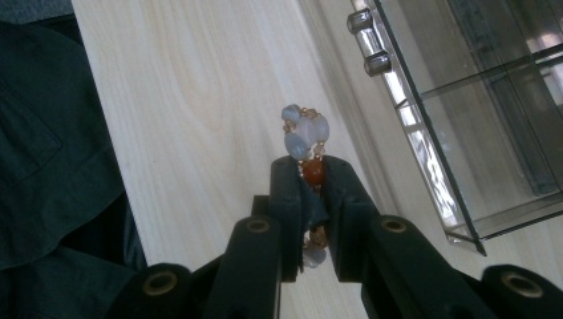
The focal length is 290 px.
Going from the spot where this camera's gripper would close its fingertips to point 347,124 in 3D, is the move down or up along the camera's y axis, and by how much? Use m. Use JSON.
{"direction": "up", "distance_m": 0.029}

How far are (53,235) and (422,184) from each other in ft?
0.931

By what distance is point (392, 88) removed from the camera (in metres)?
0.157

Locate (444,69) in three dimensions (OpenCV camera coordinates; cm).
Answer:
(11.2, -6.1, 19.6)

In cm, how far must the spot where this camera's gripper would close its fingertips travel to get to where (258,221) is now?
4.2

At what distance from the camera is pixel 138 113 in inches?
7.10

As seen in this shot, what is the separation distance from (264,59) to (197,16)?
53 millimetres

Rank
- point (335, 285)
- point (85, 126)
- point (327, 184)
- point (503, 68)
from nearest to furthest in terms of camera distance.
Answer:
point (327, 184) < point (335, 285) < point (503, 68) < point (85, 126)

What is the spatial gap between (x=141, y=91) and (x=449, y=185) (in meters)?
0.182

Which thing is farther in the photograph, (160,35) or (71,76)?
(71,76)

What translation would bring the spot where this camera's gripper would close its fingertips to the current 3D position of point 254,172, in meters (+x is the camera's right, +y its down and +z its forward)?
(-0.025, 0.001, 0.068)

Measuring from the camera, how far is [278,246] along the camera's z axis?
0.213 ft

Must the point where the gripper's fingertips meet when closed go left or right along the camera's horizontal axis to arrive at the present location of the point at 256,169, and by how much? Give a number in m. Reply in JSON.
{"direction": "left", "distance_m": 0.024}

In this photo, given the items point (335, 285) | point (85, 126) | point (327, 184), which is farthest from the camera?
point (85, 126)

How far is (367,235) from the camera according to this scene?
73 mm

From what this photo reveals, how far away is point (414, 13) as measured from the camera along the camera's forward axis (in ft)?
0.656

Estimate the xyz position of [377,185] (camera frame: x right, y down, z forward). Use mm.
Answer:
(62, 17, 184)

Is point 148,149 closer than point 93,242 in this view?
Yes

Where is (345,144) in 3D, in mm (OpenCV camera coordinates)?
(42, -10, 186)

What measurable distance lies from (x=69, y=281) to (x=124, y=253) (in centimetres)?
4.3

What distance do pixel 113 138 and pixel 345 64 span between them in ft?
0.512

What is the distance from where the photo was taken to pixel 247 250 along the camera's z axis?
6.3 centimetres

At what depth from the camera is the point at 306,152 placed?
99 mm

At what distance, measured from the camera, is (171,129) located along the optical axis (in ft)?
0.592

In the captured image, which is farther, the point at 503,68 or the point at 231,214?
the point at 503,68

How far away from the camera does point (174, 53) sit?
18.6cm

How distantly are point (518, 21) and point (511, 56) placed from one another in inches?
1.05
